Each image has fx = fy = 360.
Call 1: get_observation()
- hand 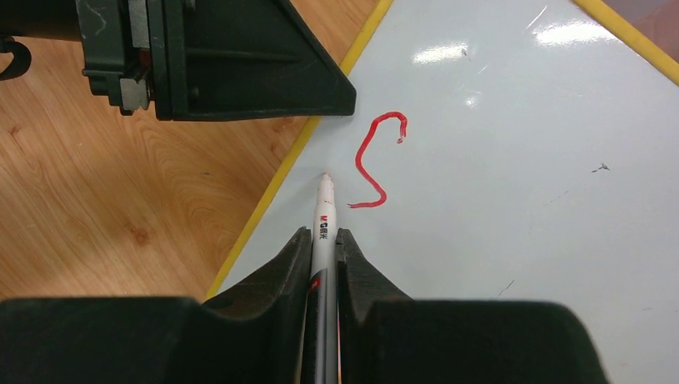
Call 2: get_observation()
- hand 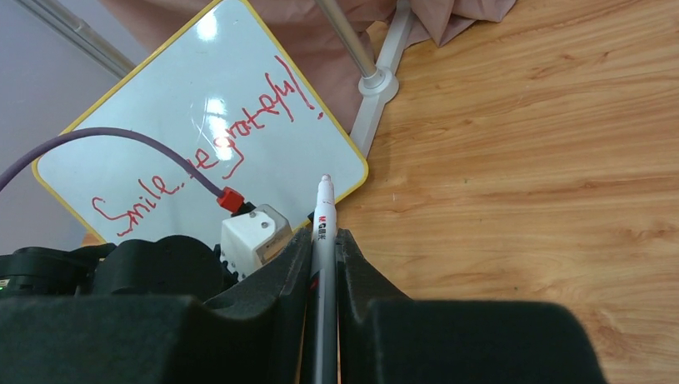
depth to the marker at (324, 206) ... 16.1 cm
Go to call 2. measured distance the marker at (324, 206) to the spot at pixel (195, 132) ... 34.1 cm
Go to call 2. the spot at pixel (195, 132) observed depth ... 44.4 cm
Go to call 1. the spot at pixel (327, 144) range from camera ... 18.4 cm
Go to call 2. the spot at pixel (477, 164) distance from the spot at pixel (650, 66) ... 20.8 cm
